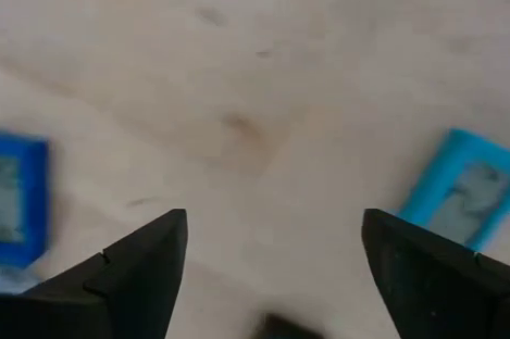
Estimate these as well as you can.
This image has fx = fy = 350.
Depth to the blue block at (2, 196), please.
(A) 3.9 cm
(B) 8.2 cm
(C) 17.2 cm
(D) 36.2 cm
(C)
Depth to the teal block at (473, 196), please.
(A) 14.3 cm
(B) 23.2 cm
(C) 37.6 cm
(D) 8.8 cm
(A)
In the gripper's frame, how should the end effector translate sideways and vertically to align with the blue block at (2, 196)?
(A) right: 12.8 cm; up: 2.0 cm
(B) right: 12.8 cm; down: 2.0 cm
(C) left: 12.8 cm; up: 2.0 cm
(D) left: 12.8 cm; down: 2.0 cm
(D)
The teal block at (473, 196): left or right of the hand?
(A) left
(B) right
(B)
